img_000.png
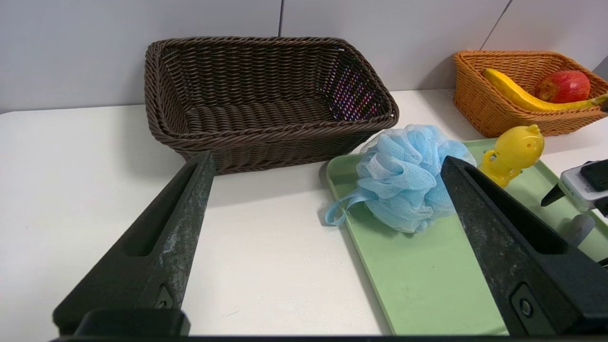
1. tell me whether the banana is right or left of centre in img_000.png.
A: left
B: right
B
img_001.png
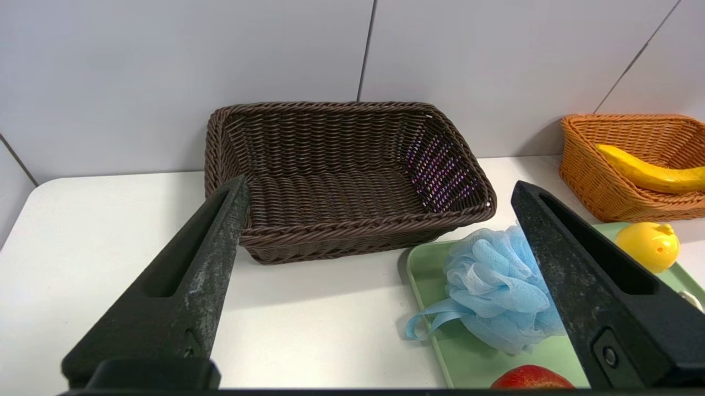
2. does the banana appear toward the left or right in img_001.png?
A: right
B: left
A
